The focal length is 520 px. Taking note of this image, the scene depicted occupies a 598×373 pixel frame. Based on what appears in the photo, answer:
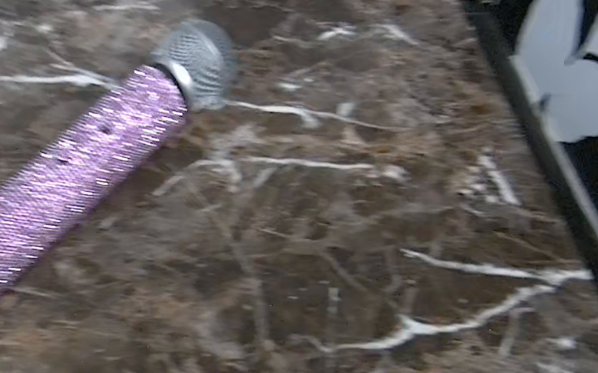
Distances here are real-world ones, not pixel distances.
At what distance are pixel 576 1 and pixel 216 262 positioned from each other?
362mm

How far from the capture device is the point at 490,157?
40.5cm

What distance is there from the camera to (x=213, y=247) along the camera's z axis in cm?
29.9

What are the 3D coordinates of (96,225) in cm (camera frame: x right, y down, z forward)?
(-11.6, 2.0, 28.3)

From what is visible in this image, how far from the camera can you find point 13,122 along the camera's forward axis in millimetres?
302

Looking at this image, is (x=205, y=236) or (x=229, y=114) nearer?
(x=205, y=236)

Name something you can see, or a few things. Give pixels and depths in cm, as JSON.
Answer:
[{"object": "glittery purple microphone", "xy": [50, 195], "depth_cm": 24.7}]

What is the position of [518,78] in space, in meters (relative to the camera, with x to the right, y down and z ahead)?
(0.176, -0.080, 0.513)

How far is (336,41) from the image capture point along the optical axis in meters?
0.428

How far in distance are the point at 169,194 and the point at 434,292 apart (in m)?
0.167

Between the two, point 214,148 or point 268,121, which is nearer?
point 214,148

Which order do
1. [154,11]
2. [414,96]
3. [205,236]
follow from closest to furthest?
[205,236]
[154,11]
[414,96]

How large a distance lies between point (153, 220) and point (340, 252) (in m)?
0.113

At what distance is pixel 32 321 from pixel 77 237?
0.053 metres

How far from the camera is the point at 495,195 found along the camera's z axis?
386 mm

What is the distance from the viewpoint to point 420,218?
356 mm

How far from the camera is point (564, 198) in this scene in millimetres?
408

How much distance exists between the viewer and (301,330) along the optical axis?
0.288 metres
